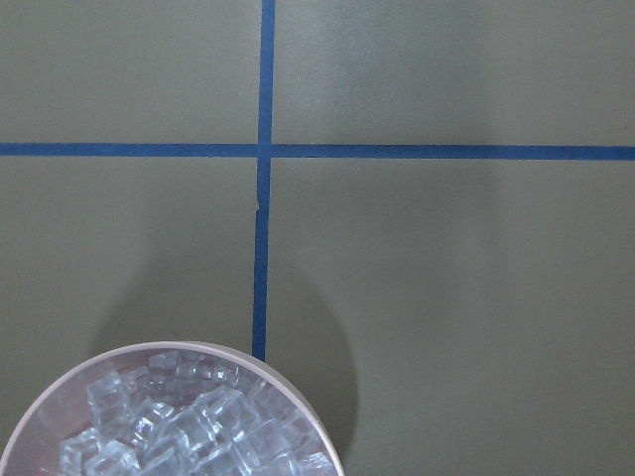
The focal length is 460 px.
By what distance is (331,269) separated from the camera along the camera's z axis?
0.341 meters

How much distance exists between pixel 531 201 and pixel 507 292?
0.222 ft

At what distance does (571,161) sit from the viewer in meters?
0.332

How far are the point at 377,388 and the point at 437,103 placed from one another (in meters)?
0.214

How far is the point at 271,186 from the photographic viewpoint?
13.59 inches

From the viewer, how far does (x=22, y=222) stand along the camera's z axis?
0.357 meters

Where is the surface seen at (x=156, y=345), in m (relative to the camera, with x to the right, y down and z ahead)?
(-0.088, 0.059, 0.249)

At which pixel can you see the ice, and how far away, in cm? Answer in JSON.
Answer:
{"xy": [180, 427], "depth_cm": 28.3}

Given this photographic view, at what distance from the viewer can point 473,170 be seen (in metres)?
0.336

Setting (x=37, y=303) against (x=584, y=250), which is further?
(x=37, y=303)

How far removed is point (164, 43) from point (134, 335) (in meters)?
0.226

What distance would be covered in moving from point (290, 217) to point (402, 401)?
0.158 meters

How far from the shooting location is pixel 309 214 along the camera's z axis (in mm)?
343

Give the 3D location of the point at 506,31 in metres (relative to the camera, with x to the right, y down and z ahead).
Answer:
(0.138, -0.151, 0.336)

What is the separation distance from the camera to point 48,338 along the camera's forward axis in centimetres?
35.4

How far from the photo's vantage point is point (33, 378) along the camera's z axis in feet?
1.164

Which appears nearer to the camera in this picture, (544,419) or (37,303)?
(544,419)
